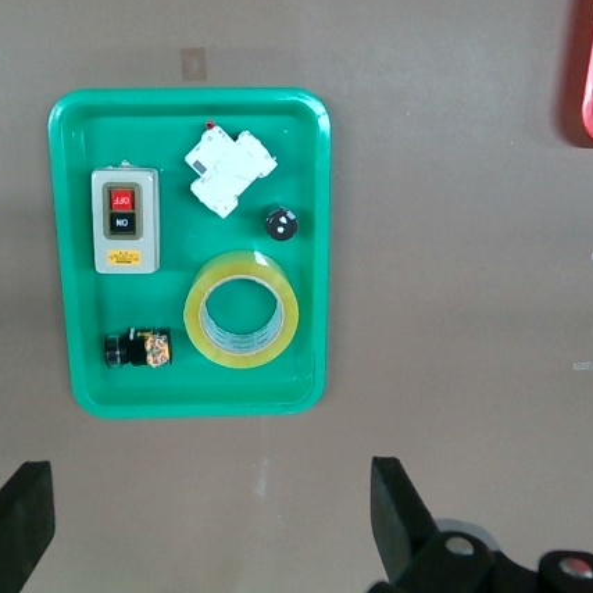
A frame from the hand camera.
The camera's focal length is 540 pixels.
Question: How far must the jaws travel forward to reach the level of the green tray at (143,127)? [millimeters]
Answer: 375

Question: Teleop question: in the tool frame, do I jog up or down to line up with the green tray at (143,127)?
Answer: up

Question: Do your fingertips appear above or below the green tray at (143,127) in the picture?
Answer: below

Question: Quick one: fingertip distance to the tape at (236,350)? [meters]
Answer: 0.375

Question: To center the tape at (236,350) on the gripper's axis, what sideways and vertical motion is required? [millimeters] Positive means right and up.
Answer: (-2, -55)

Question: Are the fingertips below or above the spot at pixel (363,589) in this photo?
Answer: above

